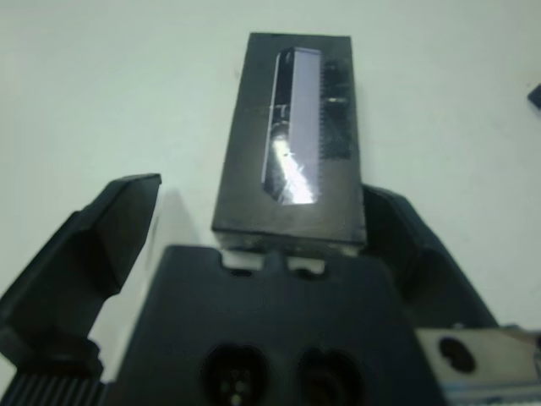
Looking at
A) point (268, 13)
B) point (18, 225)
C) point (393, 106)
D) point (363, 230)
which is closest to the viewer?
point (363, 230)

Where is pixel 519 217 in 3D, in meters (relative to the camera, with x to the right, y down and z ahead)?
(0.118, 0.006, 0.109)

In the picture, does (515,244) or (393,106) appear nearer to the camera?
(515,244)

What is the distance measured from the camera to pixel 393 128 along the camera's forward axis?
0.431ft

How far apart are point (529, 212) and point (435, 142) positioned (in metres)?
0.05

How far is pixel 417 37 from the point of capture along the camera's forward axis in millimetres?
161

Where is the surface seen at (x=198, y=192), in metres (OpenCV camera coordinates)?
(-0.028, -0.006, 0.120)

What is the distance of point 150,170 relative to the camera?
4.95 inches

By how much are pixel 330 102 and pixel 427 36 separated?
0.11 m

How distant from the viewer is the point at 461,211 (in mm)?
111

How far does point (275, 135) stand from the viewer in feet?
0.35

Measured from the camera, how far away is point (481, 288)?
9.8 cm

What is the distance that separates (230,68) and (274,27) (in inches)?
1.93

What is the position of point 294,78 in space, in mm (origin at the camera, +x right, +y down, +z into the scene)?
(19, -61, 120)

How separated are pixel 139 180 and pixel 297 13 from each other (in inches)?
6.61

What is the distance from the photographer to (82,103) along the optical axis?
0.15 metres

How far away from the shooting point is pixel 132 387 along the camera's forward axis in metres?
0.04

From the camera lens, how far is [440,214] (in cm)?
11.1

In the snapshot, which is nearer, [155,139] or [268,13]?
[155,139]

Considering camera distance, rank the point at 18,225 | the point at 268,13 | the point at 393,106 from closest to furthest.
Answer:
the point at 18,225 < the point at 393,106 < the point at 268,13

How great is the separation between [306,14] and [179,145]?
135mm

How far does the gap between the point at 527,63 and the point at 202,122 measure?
209mm

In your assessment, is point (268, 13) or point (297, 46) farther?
point (268, 13)
